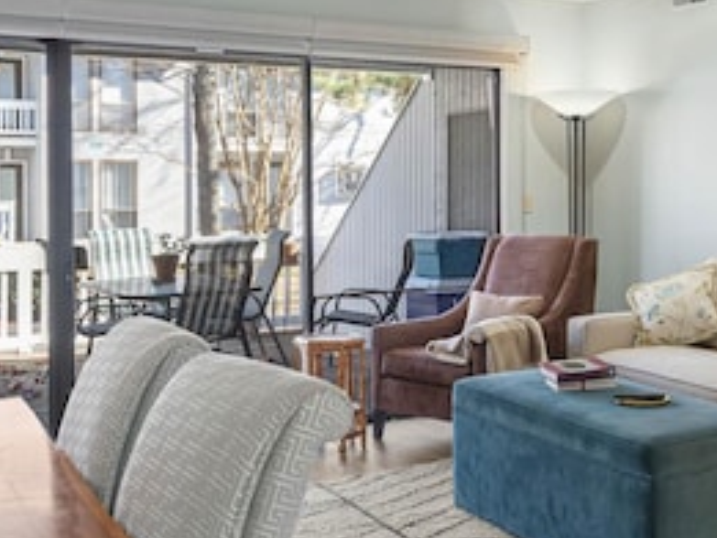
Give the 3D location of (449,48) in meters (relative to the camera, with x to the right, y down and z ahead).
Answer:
(0.52, -1.24, 5.67)

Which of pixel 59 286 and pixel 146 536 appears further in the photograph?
pixel 59 286

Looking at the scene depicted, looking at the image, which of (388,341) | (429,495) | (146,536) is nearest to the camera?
(146,536)

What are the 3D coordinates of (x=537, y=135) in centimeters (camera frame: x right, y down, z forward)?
(108, -81, 606)

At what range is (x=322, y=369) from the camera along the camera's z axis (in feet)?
18.2

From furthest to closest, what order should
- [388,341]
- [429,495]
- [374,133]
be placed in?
[374,133]
[388,341]
[429,495]

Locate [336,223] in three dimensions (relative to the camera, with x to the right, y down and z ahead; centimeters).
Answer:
(-11, -26, 587)

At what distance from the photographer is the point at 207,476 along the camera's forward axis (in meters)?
1.49

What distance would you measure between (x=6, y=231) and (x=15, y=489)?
11.5 ft

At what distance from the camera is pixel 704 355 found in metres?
4.45

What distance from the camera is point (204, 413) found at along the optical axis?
1.57 m

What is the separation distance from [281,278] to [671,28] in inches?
101

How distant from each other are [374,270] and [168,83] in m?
1.57

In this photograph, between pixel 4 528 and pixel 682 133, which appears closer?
pixel 4 528

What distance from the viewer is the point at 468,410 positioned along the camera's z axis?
390 cm

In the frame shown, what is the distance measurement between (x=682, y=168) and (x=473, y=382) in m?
2.22

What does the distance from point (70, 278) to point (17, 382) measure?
60cm

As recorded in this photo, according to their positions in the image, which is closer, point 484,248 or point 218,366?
point 218,366

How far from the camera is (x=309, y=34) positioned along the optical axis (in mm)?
5334

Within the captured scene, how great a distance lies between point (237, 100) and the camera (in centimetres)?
554

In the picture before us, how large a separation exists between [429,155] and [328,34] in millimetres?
1065

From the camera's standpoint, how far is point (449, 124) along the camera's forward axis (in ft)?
19.8

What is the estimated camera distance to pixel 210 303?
5380 mm
